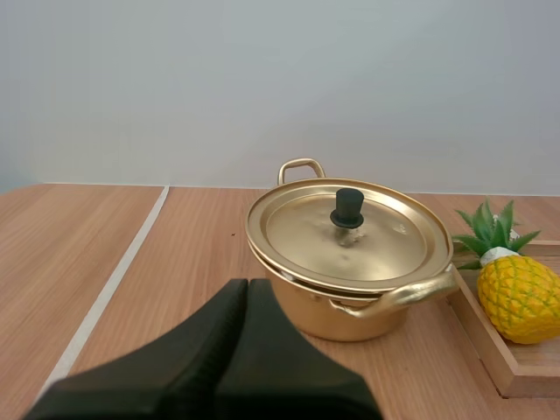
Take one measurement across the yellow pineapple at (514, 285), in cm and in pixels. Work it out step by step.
Physical size ≈ 12.1 cm
Edge pixels: (480, 206), (539, 342)
Size in the image = sqrt((539 - 480)^2 + (342 - 206)^2) = 148 px
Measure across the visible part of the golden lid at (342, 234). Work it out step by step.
Physical size ≈ 16.4 cm
Edge pixels: (246, 222), (451, 248)
Size in the image = sqrt((451 - 246)^2 + (248 - 222)^2) = 207 px
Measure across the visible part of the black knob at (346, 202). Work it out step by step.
Physical size ≈ 3.2 cm
Edge pixels: (346, 188), (346, 227)
Size in the image = 227 - 188 = 39 px
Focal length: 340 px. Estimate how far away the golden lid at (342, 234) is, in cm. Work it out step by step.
Distance from the camera = focal length * physical size / size in the image = 340 * 16.4 / 207 = 26.9 cm
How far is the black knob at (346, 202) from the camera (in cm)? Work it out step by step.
Distance from the camera = focal length * physical size / size in the image = 340 * 3.2 / 39 = 27.9 cm
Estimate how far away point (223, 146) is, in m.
0.462
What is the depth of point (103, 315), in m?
0.286
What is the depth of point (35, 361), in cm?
24.7
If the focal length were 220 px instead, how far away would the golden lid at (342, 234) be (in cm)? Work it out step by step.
Distance from the camera = focal length * physical size / size in the image = 220 * 16.4 / 207 = 17.4 cm
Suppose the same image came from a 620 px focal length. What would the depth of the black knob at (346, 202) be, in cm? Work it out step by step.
Distance from the camera = focal length * physical size / size in the image = 620 * 3.2 / 39 = 50.9 cm
